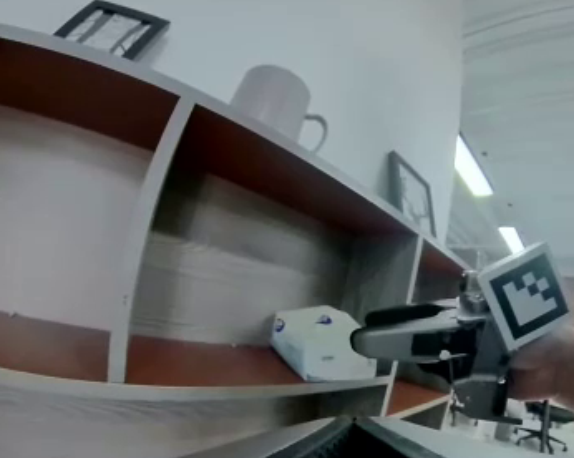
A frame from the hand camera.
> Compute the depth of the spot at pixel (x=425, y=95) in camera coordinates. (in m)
0.601 metres
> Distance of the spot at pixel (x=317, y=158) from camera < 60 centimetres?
Yes
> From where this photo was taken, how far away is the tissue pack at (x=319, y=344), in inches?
9.5 inches
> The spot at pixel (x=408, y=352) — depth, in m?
0.176 metres
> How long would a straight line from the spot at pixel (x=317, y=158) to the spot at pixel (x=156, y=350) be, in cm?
24.2 centimetres
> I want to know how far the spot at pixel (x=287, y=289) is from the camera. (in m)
0.359 metres
